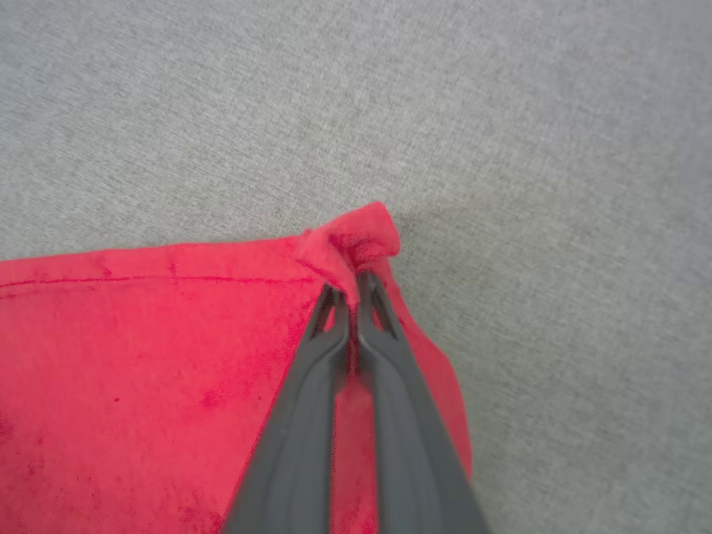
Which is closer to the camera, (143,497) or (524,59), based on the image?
(143,497)

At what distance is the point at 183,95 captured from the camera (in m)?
0.16

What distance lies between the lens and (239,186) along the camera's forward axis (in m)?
0.15

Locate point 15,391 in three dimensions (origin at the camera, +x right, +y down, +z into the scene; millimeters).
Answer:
(-136, 50, 137)

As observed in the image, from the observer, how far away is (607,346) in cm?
14.4

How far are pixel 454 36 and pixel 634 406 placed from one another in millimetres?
173

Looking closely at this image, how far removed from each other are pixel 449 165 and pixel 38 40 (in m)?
0.20

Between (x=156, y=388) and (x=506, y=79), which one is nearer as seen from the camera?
(x=156, y=388)

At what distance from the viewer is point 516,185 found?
0.497 ft

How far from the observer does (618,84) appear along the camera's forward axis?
0.523 ft

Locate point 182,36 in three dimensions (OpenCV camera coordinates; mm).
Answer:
(-79, -105, 161)

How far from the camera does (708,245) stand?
15.0 centimetres

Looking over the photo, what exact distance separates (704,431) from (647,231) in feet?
0.27

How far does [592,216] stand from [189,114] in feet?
0.58

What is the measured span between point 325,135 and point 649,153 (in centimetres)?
13.9

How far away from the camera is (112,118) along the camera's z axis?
0.514 ft

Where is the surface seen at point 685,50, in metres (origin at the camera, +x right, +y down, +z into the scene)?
(0.155, -0.101, 0.164)

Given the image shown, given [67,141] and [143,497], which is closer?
[143,497]

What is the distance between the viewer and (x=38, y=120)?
0.517 ft

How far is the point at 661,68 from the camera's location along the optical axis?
0.532 feet

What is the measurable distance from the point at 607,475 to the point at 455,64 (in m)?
0.18
